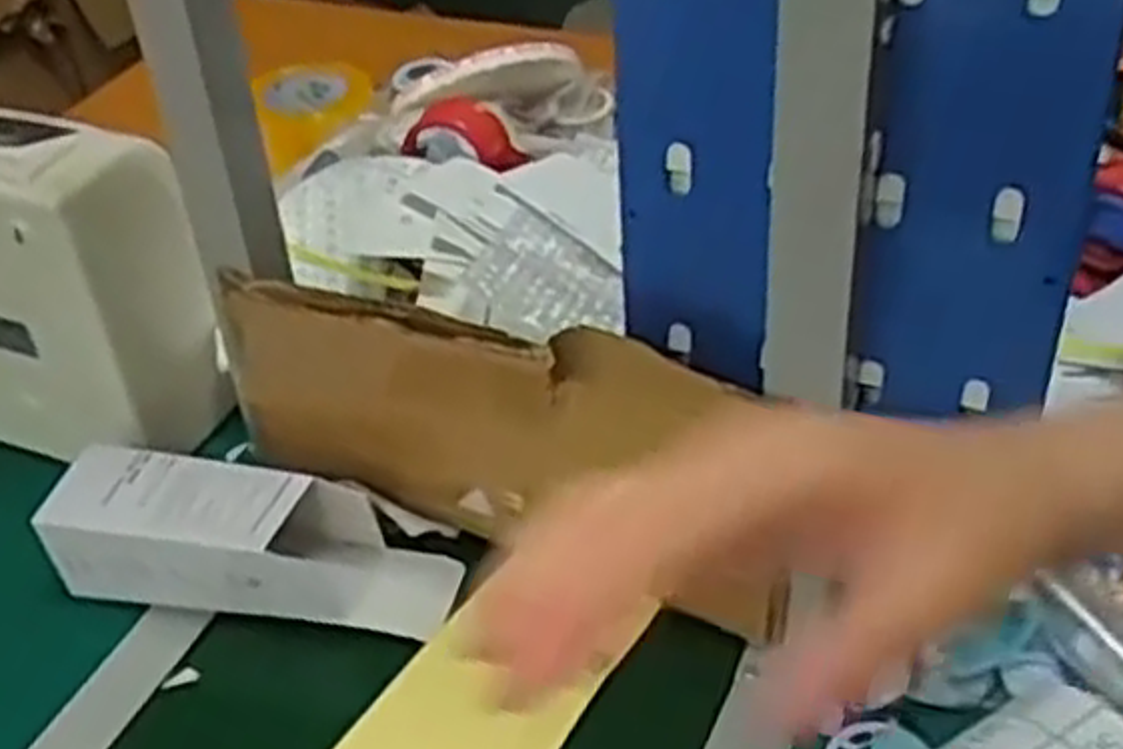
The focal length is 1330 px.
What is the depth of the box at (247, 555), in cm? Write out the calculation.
Edge pixels: (33, 514), (463, 569)
Real size ≈ 26.8 cm
Size in the image = sqrt((463 - 33)^2 + (569 - 514)^2) = 434 px
Depth = focal length * real size / size in the image = 1330 * 26.8 / 434 = 82.1 cm
